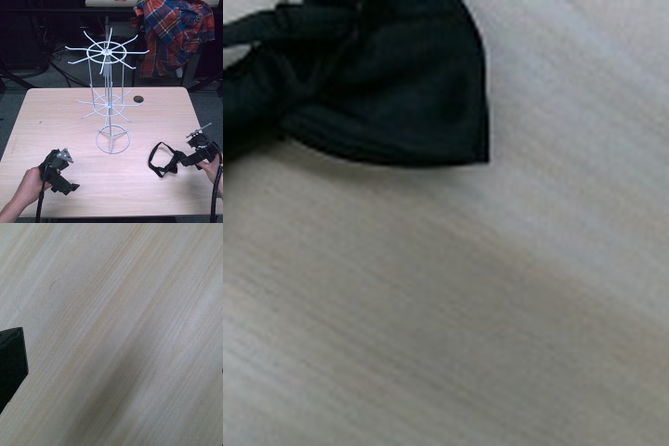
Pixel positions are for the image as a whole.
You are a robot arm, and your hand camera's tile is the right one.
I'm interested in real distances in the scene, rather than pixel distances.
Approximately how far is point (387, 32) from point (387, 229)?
0.133 feet

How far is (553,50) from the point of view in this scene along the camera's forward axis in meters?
0.163

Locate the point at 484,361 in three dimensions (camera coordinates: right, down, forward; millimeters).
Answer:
(8, 29, 163)

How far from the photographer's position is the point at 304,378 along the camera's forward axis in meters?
0.156

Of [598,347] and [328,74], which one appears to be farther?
[598,347]

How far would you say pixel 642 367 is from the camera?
6.64 inches

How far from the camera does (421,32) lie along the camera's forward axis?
150mm

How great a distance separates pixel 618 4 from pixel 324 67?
0.066m

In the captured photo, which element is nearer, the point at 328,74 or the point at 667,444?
the point at 328,74

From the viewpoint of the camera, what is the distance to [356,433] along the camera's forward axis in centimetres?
15.9

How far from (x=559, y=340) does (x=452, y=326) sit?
23mm

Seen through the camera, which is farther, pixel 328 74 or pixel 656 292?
pixel 656 292

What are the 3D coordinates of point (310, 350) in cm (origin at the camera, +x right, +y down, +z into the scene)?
(-2.9, 2.7, 15.6)

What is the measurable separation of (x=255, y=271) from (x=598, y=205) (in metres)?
0.074

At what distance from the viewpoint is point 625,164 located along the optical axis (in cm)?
16.6

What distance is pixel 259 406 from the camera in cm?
15.5

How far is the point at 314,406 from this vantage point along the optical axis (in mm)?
157
